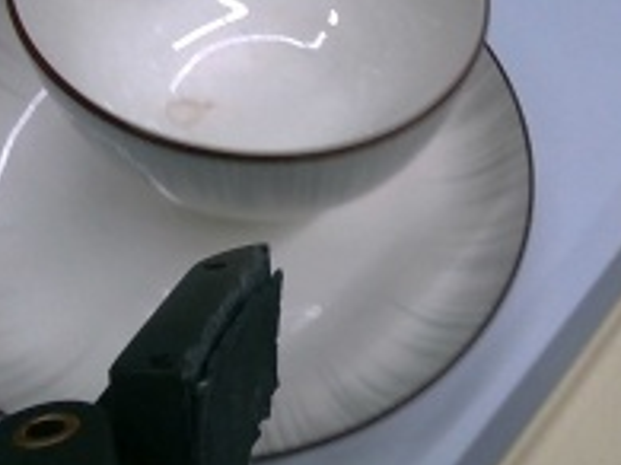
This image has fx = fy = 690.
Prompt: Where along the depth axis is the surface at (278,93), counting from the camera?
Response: 23.0 centimetres

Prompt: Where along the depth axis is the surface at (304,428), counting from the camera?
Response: 17.2 centimetres

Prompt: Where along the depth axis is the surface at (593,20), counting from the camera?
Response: 27.8 centimetres

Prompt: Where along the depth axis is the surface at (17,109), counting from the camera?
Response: 22.7 centimetres

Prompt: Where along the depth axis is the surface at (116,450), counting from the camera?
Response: 6.8 centimetres

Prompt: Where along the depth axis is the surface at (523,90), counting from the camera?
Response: 26.0 centimetres

